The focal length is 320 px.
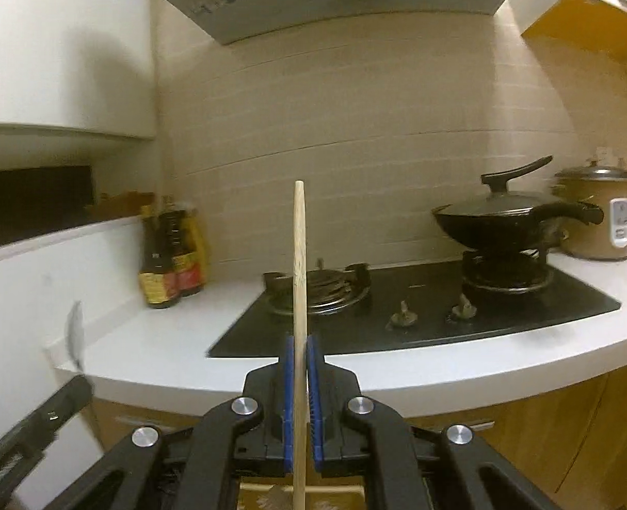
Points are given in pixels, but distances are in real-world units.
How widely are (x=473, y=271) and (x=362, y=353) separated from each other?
13.63 inches

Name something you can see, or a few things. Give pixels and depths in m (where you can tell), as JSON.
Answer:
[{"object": "wooden chopstick", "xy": [300, 252]}, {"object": "lidded wok", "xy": [509, 221], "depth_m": 0.477}, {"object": "spoon", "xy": [74, 332]}, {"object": "black gas hob", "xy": [405, 304]}, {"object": "rice cooker", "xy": [593, 241]}]

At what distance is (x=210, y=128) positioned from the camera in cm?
90.4

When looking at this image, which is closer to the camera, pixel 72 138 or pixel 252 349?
pixel 252 349

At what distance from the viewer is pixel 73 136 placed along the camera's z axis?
24.26 inches

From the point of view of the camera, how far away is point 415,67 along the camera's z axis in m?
0.779

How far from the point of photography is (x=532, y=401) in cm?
33.3

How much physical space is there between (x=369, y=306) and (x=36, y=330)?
26.38 inches

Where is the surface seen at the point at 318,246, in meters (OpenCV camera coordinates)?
(0.015, -0.026, 0.932)

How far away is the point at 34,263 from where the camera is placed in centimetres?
45.5

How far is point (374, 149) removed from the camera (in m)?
0.852

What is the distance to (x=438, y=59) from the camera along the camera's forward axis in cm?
76.2

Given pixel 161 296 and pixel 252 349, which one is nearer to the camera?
pixel 252 349

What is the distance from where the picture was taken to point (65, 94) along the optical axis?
0.521m

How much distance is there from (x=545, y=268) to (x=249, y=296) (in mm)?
714

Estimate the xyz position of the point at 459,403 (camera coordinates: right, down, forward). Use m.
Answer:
(0.183, 0.181, 0.333)

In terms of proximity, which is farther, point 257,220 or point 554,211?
point 257,220

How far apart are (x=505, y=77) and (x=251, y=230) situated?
0.942 meters
